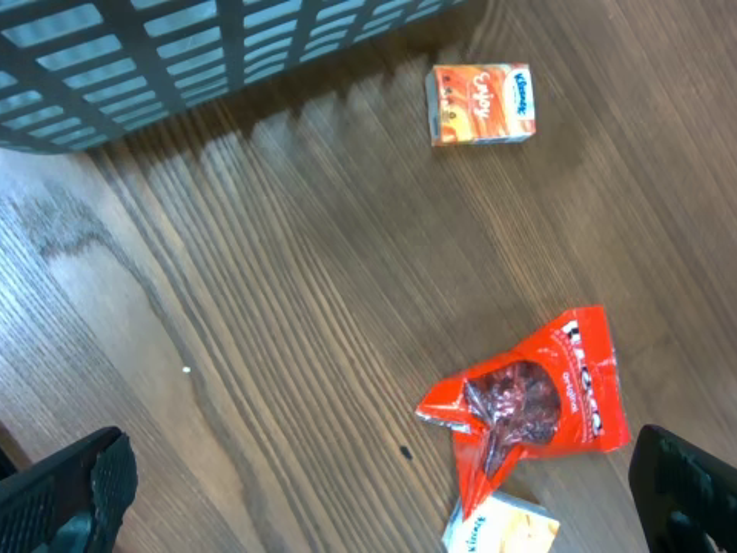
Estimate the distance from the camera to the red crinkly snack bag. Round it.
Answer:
~34 cm
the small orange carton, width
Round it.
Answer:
~5 cm
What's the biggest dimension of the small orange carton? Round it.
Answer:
~8 cm
